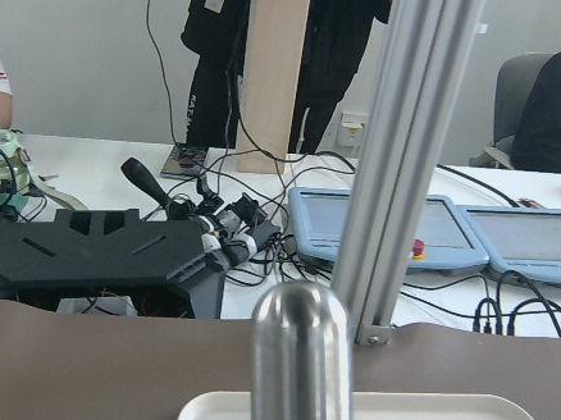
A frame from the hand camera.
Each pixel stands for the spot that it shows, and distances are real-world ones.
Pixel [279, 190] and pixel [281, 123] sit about 129 mm from each other.
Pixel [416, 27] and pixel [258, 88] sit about 669 mm from each other.
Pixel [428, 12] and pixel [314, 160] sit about 817 mm from each other.
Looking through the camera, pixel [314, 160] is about 1262 mm away.
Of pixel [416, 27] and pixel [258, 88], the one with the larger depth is pixel [258, 88].
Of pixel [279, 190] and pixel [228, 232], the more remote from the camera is pixel [279, 190].
